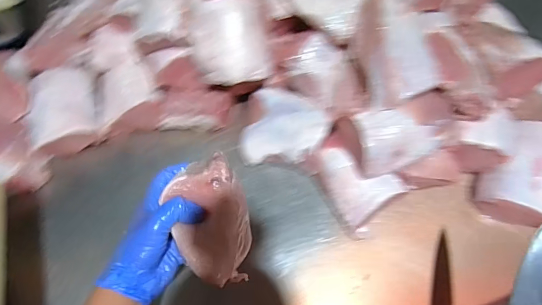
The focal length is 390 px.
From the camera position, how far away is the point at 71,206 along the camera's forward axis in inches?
27.52

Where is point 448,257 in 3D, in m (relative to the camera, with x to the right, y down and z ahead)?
(0.278, 0.164, 0.607)

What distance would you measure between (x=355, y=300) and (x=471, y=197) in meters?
0.26

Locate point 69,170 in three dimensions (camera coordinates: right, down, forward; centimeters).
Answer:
(-37.4, 3.3, 71.9)

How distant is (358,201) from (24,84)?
66.3 cm

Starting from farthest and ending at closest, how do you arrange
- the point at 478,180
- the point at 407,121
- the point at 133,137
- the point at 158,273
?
the point at 133,137 → the point at 478,180 → the point at 407,121 → the point at 158,273

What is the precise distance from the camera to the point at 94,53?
792mm

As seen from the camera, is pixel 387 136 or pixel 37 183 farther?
pixel 37 183

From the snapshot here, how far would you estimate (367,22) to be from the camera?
2.063ft

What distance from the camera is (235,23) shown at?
24.19 inches

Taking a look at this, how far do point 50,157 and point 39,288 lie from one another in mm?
230

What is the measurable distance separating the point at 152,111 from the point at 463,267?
0.58 meters

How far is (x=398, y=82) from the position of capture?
0.58 meters

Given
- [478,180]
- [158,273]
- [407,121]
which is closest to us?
[158,273]

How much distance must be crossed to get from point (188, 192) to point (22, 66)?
24.00 inches

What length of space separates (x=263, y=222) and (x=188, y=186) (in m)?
0.28

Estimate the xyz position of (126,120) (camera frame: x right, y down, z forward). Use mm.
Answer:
(-263, -58, 707)

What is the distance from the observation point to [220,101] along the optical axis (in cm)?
69.3

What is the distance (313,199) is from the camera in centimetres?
65.9

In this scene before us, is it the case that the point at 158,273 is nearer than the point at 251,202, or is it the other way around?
the point at 158,273

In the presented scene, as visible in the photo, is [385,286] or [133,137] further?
[133,137]

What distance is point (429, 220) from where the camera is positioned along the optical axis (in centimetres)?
63.1

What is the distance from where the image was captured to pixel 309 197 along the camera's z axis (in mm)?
660
